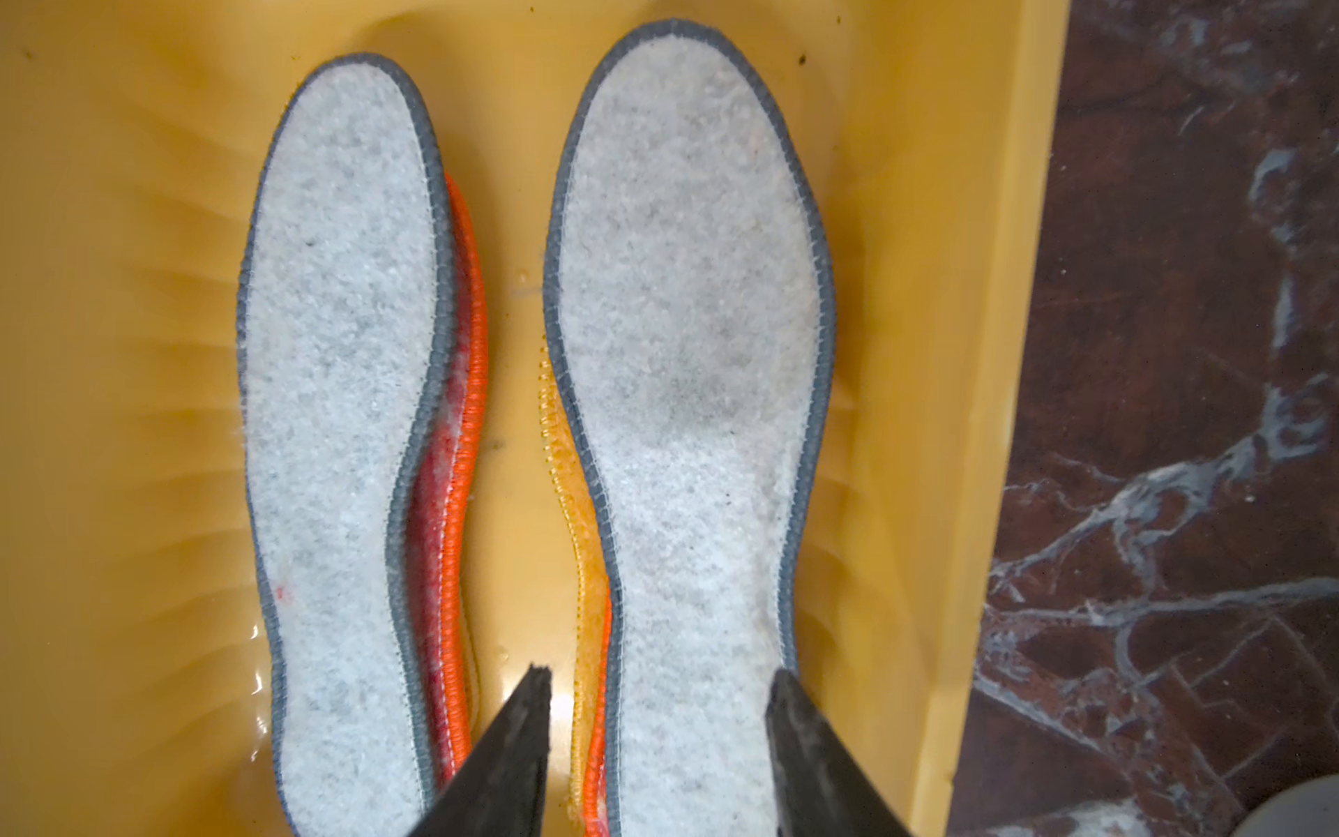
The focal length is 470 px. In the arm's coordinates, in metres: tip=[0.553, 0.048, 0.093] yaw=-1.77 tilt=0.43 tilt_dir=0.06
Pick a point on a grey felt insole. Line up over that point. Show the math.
Grey felt insole: at (690, 321)
Going straight down, the gripper lands at: (674, 596)
Offset right in the image ≈ 0.004 m
Offset up in the image ≈ 0.075 m
Image right, in the arm's axes = (cos(yaw), sin(yaw)) = (cos(-1.77), sin(-1.77)) = (-0.198, -0.980)
Image up, in the arm's axes = (-sin(yaw), cos(yaw)) = (0.980, -0.198)
Move = offset right × image right + offset up × image up = 0.004 × (-0.198, -0.980) + 0.075 × (0.980, -0.198) = (0.073, -0.019) m
New position = tip + move = (0.553, 0.048) + (0.073, -0.019) = (0.626, 0.029) m
Distance to move = √(0.073² + (-0.019)²) = 0.075 m
Lined up before the move (within 0.02 m)? 0.075 ≥ 0.02, so no
